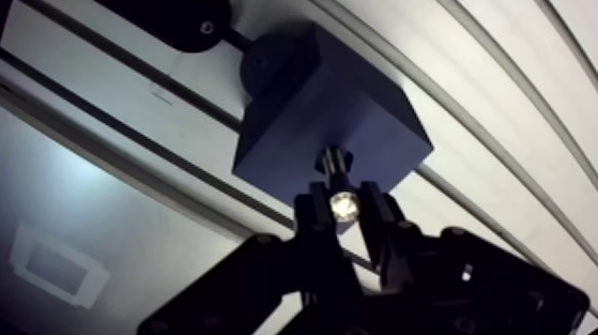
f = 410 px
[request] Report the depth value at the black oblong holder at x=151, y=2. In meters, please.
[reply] 0.209 meters
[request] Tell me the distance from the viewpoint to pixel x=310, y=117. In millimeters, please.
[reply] 190 millimeters
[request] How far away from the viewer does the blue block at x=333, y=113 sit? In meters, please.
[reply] 0.190 meters
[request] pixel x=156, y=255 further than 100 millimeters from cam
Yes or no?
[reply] yes
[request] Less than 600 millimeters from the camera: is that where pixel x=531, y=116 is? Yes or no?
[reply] yes
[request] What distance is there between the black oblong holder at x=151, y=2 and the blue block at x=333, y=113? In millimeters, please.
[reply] 122 millimeters
